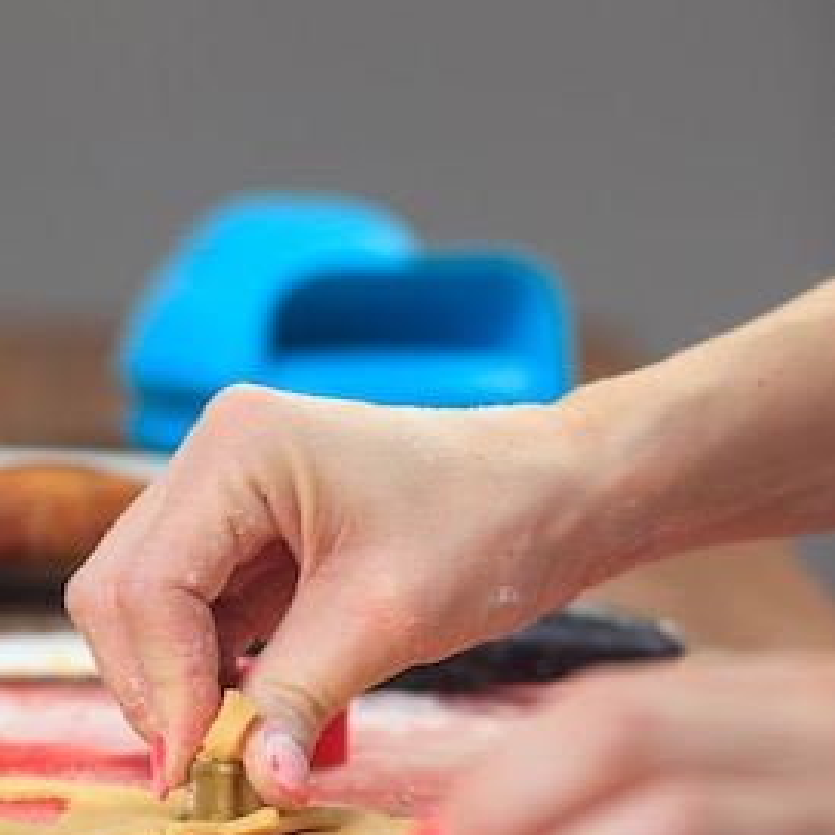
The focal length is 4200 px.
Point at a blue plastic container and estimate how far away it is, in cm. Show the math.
Location: (336, 317)
Edges: (127, 317), (566, 314)
Size in the image = sqrt((566 - 127)**2 + (317 - 314)**2) = 439 px
Actual size ~ 12.9 cm
Depth = focal length * actual size / size in the image = 4200 * 12.9 / 439 = 123.4 cm
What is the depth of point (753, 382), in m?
0.765
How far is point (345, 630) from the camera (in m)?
0.710
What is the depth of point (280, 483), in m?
0.712
